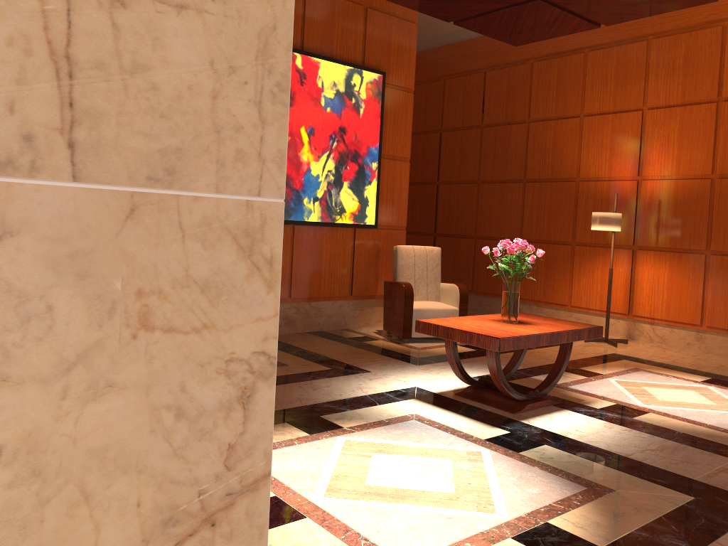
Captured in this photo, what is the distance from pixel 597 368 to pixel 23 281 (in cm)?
562

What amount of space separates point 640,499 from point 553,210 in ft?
18.6

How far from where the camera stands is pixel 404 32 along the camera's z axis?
722 centimetres

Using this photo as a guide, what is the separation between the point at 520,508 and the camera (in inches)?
105

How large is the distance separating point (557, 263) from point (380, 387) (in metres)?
4.31

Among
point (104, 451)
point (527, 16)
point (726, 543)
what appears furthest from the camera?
point (527, 16)

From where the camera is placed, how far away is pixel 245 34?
2.57 ft

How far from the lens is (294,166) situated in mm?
6311

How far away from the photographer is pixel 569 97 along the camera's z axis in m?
7.98

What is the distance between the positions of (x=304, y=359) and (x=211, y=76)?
4731mm

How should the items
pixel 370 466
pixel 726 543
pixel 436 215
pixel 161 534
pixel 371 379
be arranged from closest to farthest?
pixel 161 534
pixel 726 543
pixel 370 466
pixel 371 379
pixel 436 215

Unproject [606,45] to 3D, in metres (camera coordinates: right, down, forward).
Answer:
(2.93, -2.45, 7.62)

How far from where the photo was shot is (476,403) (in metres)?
4.26

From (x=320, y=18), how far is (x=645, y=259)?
4.49m

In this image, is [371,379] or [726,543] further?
[371,379]

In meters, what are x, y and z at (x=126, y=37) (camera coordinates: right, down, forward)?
(-0.26, -0.23, 0.69)

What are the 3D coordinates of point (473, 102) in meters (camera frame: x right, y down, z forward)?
(1.60, -2.12, 9.19)

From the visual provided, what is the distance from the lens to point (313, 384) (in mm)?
4533

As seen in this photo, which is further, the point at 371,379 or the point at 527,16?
the point at 527,16

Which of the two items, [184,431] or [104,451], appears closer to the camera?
[104,451]

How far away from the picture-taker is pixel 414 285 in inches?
267

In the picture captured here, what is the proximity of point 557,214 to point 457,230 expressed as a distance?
5.61 feet

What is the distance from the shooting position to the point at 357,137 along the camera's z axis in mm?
6791
